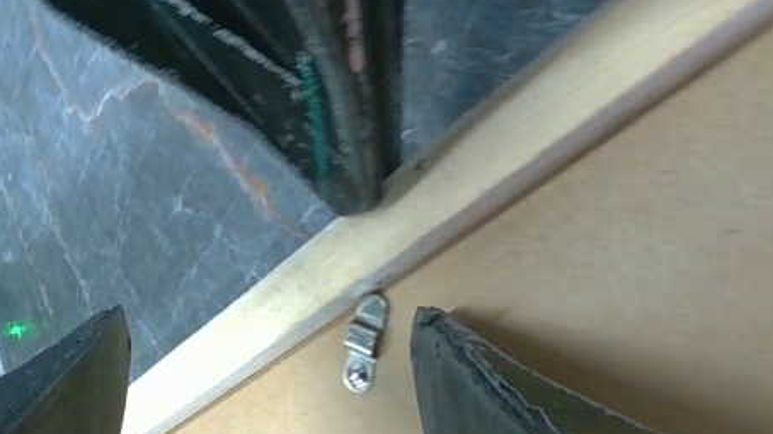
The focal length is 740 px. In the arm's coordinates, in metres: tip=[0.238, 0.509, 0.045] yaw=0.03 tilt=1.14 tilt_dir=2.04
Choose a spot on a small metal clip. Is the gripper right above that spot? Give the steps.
Small metal clip: at (363, 332)
Going straight down, the gripper lands at: (333, 321)
Gap right in the image: about 0.006 m
Gap up in the image: about -0.003 m
Image right, in the arm's axes = (cos(yaw), sin(yaw)) = (cos(0.03), sin(0.03)) = (1.000, 0.030)
Image up, in the arm's axes = (-sin(yaw), cos(yaw)) = (-0.030, 1.000)
Move = gap right * image right + gap up * image up = 0.006 * (1.000, 0.030) + (-0.003) * (-0.030, 1.000) = (0.006, -0.003) m
Goal = tip + move = (0.238, 0.509) + (0.006, -0.003) = (0.244, 0.506) m
Length of the move = sqrt(0.006^2 + (-0.003)^2) = 0.007 m
Lined up (within 0.02 m)? 0.007 < 0.02, so yes
